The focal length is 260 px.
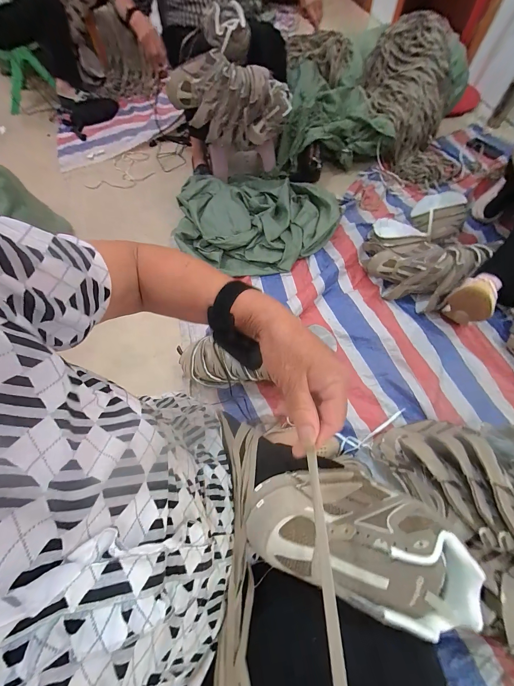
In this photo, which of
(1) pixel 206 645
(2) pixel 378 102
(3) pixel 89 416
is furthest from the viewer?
(2) pixel 378 102

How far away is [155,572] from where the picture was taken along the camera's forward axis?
18.9 centimetres

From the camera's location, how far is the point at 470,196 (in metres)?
1.139

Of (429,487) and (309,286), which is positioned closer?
(429,487)

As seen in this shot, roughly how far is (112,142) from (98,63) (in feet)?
2.139

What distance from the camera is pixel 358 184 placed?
1.216 meters

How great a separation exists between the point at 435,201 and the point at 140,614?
1380 mm

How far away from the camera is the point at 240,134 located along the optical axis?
1.016 metres

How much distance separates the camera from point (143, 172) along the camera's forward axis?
4.541 feet

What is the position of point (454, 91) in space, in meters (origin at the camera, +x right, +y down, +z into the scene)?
(0.825, -1.048, 1.094)

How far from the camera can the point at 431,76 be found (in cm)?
109.7

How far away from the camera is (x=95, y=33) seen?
1641mm

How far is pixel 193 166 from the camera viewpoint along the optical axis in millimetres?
1298

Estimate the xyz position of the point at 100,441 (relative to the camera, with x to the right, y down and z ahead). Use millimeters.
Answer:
(-116, 72, 194)

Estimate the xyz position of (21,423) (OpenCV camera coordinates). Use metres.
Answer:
(-0.140, 0.048, 0.156)

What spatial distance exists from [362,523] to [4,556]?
0.312 meters

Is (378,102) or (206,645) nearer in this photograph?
(206,645)

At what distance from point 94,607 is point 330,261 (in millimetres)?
1052

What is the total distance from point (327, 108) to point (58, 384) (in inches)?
58.69

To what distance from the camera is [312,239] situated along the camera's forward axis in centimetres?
102.2

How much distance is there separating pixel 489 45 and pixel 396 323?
1.724 meters

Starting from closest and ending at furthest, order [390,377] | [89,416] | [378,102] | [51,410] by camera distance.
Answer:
[51,410], [89,416], [390,377], [378,102]

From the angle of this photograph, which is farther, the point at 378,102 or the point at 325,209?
the point at 378,102
